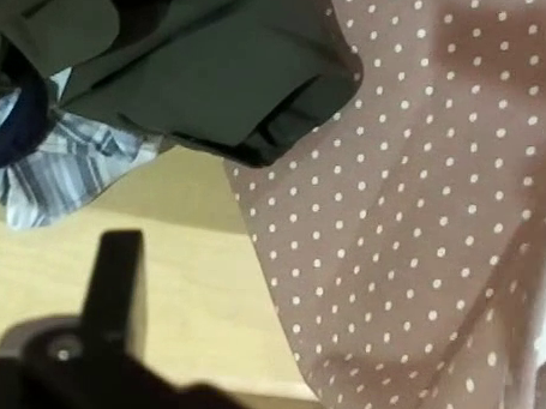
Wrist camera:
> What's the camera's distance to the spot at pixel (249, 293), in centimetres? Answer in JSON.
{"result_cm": 73.8}
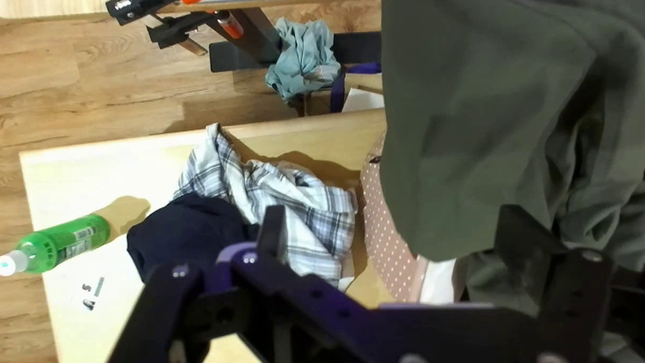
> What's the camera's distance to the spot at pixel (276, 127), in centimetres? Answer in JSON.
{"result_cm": 71.6}
